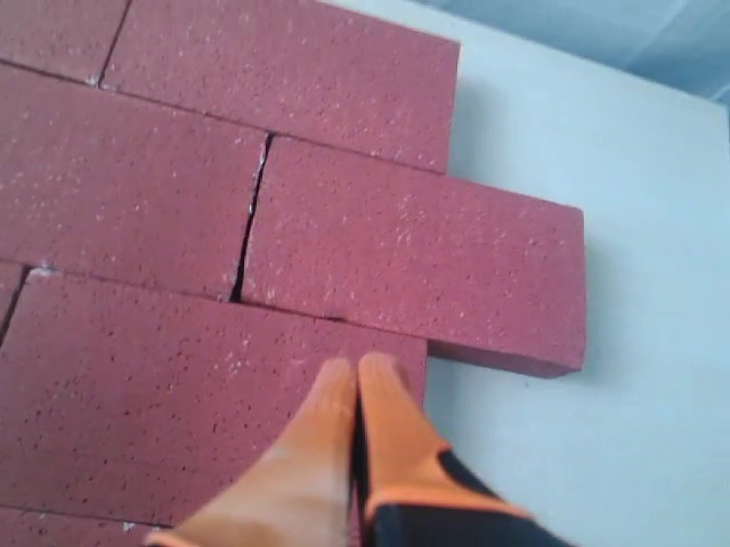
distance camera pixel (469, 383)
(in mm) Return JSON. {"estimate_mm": 409}
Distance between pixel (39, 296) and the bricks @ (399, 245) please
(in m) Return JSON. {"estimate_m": 0.214}
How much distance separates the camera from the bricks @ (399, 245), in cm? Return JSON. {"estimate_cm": 37.4}
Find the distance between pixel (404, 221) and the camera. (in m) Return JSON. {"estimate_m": 0.381}
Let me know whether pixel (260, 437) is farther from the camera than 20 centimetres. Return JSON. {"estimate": true}
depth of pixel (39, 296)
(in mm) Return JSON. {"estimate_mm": 313}
